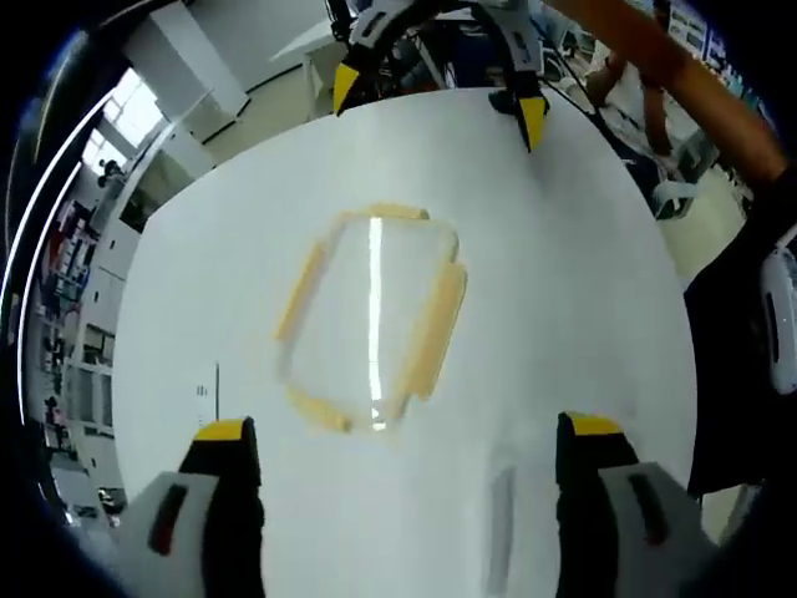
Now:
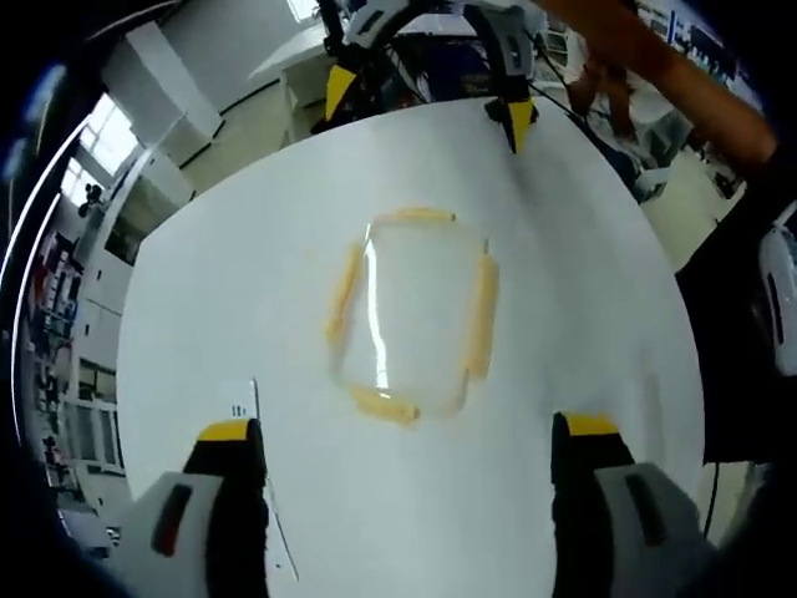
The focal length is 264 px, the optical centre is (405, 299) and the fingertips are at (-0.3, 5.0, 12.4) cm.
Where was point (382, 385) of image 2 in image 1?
[321, 392]
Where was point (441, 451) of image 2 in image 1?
[372, 467]
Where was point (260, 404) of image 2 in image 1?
[220, 388]
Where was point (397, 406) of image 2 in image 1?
[334, 415]
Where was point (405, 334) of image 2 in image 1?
[350, 340]
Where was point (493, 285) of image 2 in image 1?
[454, 293]
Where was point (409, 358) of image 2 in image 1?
[351, 365]
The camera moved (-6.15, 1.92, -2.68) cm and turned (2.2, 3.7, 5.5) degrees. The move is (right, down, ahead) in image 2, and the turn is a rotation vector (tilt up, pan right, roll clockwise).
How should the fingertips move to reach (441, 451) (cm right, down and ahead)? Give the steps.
Same point in image 1: (372, 467)
Lens distortion: too large to triangulate
Depth ≈ 21.2 cm
Right of the camera ≈ 3.4 cm
Down from the camera ≈ 14.1 cm
Offset = (right, down, depth) - fingertips = (3.4, 14.1, 21.2) - (-0.3, 5.0, 12.4) = (3.7, 9.1, 8.8) cm
Between the fingers? no
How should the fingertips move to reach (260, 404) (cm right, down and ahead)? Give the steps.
Same point in image 1: (220, 388)
Lens distortion: too large to triangulate
Depth ≈ 25.9 cm
Right of the camera ≈ -17.0 cm
Down from the camera ≈ 12.4 cm
Offset = (right, down, depth) - fingertips = (-17.0, 12.4, 25.9) - (-0.3, 5.0, 12.4) = (-16.7, 7.4, 13.5) cm
Between the fingers? no
